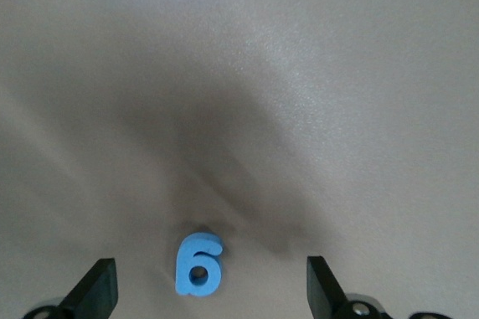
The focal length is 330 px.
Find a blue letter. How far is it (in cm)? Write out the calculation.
Location: (199, 250)
Edges: (197, 296), (200, 233)
Span in pixels = √((200 − 197)² + (296 − 233)²) = 63 px
Real span ≈ 3.4 cm
Depth = focal length × real span / span in pixels = 330 × 3.4 / 63 = 17.8 cm
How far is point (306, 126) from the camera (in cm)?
16.3
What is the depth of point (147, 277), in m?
0.18
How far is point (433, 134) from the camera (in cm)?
16.4
